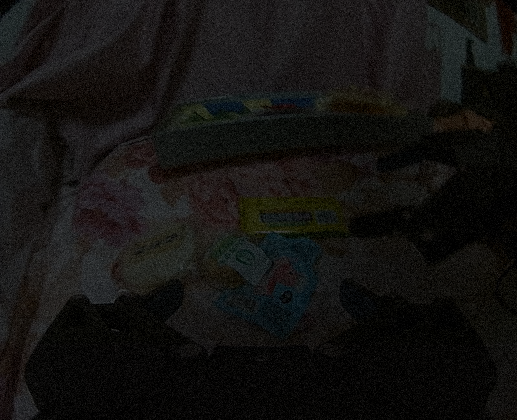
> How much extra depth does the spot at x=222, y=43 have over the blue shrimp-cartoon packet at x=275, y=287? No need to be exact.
0.25 meters.
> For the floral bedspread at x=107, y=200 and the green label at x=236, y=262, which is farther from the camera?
The floral bedspread.
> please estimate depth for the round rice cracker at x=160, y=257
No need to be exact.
0.18 meters.
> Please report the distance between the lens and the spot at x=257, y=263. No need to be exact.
0.18 meters.
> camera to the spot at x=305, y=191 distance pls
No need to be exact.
0.27 meters.
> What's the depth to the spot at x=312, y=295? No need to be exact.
0.18 meters.
